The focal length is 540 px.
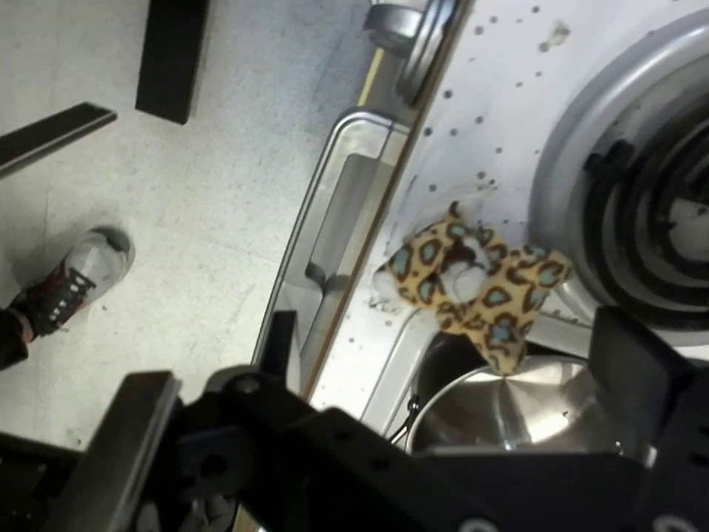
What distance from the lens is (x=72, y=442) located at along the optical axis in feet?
3.66

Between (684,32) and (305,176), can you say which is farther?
(305,176)

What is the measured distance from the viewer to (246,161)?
0.80 metres

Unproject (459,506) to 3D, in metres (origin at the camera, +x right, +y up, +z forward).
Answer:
(0.014, -0.032, 0.072)

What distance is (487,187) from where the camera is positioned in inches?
8.21

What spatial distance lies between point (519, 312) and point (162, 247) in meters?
0.78

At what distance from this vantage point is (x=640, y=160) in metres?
0.19

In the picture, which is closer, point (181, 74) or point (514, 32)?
point (514, 32)

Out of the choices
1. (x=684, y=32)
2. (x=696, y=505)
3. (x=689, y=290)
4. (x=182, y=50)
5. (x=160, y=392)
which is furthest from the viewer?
(x=182, y=50)

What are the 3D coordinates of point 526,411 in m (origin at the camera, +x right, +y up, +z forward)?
(0.096, -0.081, 0.301)

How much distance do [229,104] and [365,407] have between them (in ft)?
1.98

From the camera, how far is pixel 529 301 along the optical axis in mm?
201

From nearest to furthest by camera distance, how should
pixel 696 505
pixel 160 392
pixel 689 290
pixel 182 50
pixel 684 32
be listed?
pixel 696 505 < pixel 160 392 < pixel 684 32 < pixel 689 290 < pixel 182 50

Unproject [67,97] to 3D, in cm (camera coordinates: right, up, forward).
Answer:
(-40.5, 23.7, 76.6)

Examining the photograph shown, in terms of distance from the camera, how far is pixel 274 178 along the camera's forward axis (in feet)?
2.67

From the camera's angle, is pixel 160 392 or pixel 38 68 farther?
pixel 38 68

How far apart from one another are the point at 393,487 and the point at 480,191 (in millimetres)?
153

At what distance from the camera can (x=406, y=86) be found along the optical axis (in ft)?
0.73

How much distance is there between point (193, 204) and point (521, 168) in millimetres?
709

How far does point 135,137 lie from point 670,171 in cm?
75.5

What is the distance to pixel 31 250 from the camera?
2.936 feet

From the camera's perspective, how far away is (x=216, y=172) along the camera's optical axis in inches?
31.95

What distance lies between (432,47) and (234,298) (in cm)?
76.1
